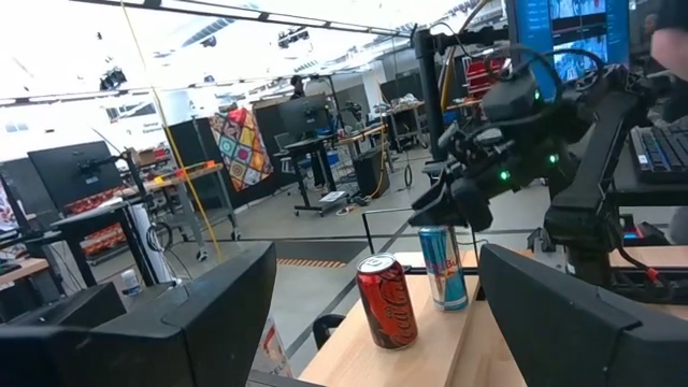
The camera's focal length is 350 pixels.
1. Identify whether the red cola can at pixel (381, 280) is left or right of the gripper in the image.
right
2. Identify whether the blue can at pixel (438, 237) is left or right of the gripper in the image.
right
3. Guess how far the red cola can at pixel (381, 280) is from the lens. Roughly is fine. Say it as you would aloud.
four hundred fifty-two millimetres
